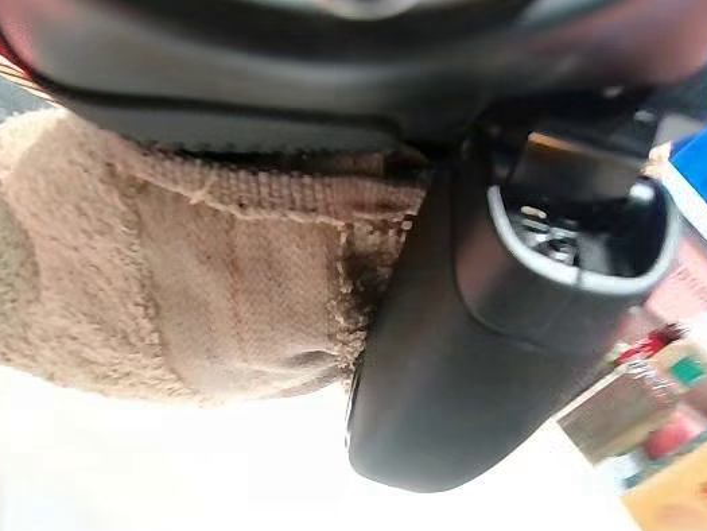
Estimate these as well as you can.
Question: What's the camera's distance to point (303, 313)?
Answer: 85 millimetres or so.

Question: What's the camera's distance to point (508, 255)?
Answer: 60 millimetres or so.

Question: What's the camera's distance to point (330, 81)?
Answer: 59 millimetres or so.

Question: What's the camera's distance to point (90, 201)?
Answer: 80 millimetres or so.

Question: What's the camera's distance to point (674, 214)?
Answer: 66 millimetres or so.

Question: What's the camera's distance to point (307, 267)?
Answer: 79 millimetres or so.

